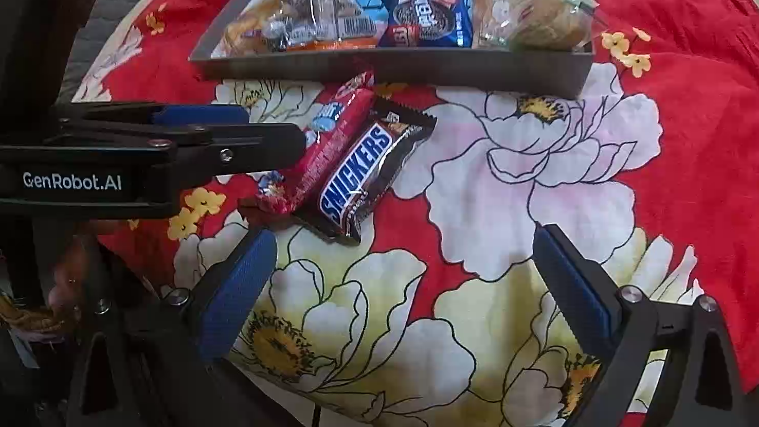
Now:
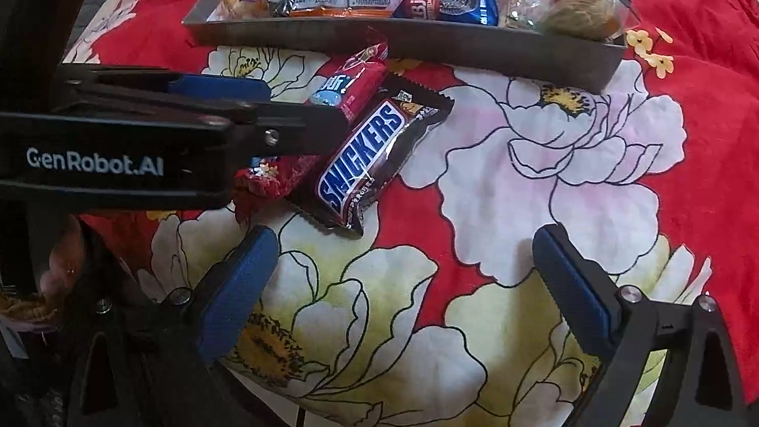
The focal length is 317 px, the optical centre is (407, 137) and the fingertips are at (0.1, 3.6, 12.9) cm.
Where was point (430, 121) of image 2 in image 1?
[416, 138]
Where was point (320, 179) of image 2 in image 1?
[321, 196]
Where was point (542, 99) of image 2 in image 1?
[519, 109]
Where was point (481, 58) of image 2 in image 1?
[460, 77]
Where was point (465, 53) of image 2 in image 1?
[444, 74]
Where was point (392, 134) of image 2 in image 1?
[381, 152]
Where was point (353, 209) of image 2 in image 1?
[350, 219]
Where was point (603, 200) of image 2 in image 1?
[579, 199]
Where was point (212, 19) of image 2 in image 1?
[215, 55]
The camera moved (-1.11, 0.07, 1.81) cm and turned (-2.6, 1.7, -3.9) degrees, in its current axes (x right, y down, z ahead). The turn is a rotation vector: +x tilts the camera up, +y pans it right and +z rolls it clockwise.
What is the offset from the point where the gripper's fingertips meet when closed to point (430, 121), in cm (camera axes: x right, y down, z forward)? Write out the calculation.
In image 1: (416, 138)
Lens distortion: small
Without the rotation = (416, 138) rotated by (2.6, -1.7, 3.9) degrees = (407, 124)
Parallax in x = 407 − 430 = -23 px
Pixels from centre = 407 − 407 = 0 px
Depth = (focal length × move right − pixels from centre × move ahead) ÷ parallax = (317 × (-1.11) − 0 × 1.81) ÷ (-23) = (-351.87 − 0) ÷ (-23) = -351.87 ÷ (-23) = 15.3 cm
Right of the camera = (x − centre x) × depth ÷ focal length = (430 − 407) × 15.3 ÷ 317 = 1.1 cm
Down from the camera = (y − centre y) × depth ÷ focal length = (121 − 137) × 15.3 ÷ 317 = -0.8 cm
From the fingertips = (right, down, depth) − fingertips = (1.1, -0.8, 15.3) − (0.1, 3.6, 12.9) = (1.0, -4.4, 2.4) cm
Between the fingers? no
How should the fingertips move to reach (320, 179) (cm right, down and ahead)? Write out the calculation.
In image 1: (321, 196)
Lens distortion: too large to triangulate
Estimated depth ≈ 13.3 cm
Right of the camera ≈ -3.8 cm
Down from the camera ≈ 1.8 cm
From the fingertips = (right, down, depth) − fingertips = (-3.8, 1.8, 13.3) − (0.1, 3.6, 12.9) = (-3.9, -1.8, 0.4) cm
Between the fingers? maybe
